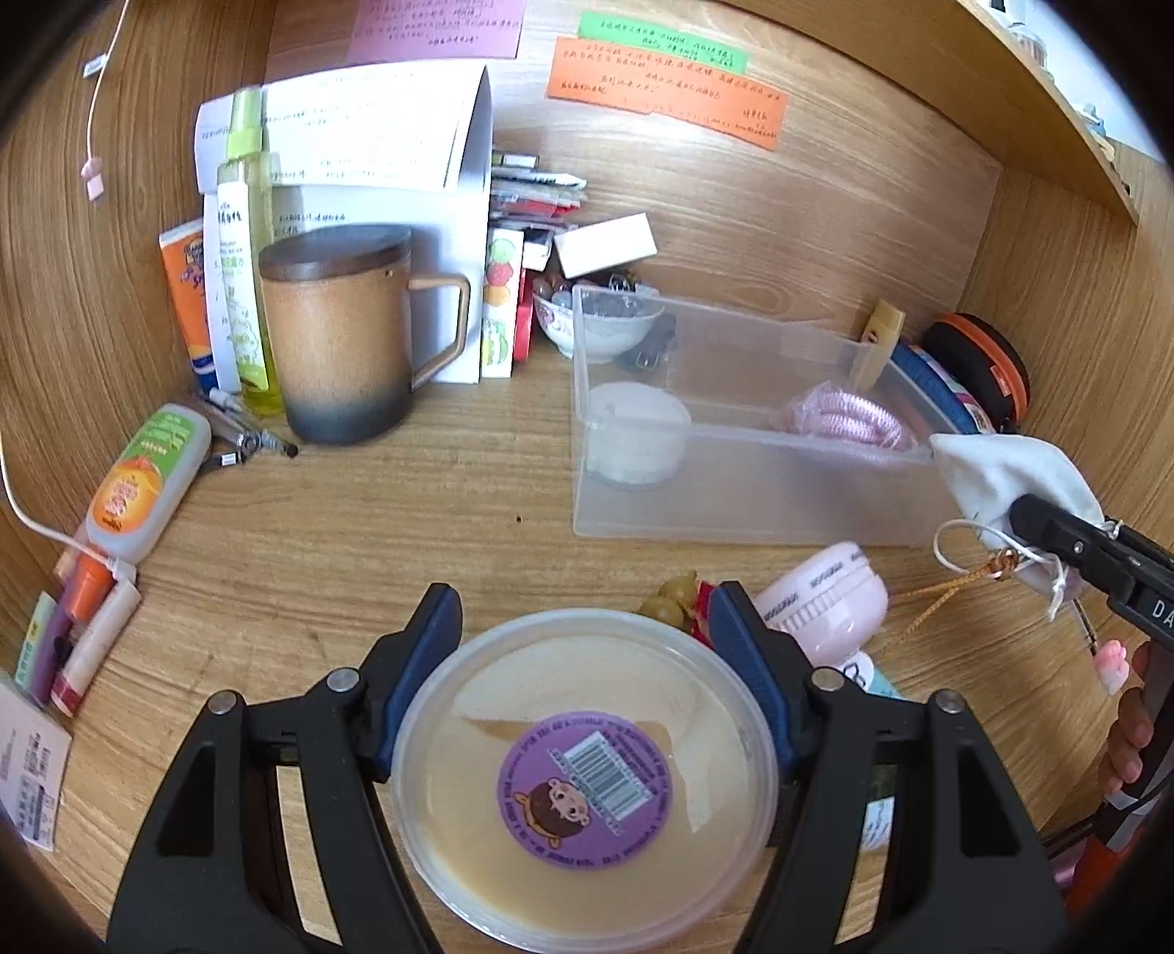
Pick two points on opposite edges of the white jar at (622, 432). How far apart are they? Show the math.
Actual span ≈ 4.1 cm
Edge pixels: (586, 429), (688, 439)
Span in the image = √((688 − 586)² + (439 − 429)²) = 102 px
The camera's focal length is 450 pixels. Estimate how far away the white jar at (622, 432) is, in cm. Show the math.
Distance from the camera = focal length × actual span ÷ span in the image = 450 × 4.1 ÷ 102 = 18.1 cm
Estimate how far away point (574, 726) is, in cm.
7.0
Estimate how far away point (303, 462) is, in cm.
22.5
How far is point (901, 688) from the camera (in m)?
0.169
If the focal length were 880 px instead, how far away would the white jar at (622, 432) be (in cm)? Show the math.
Distance from the camera = focal length × actual span ÷ span in the image = 880 × 4.1 ÷ 102 = 35.4 cm
